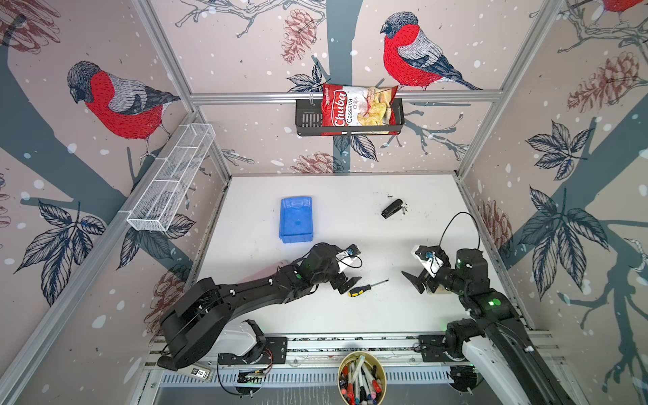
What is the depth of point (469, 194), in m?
1.207
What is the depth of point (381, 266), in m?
0.923
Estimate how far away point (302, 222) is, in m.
1.047
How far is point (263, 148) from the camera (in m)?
1.160
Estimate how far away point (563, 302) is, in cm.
72.6
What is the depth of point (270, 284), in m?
0.554
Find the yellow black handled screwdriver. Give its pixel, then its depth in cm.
(358, 291), 84.4 cm
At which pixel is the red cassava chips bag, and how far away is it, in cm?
(347, 109), 89.3 cm
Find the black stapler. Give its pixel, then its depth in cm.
(395, 206), 106.0 cm
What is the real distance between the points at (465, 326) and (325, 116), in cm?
79.7
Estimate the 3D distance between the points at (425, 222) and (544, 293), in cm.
43.2
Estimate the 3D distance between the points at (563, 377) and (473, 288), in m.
0.465
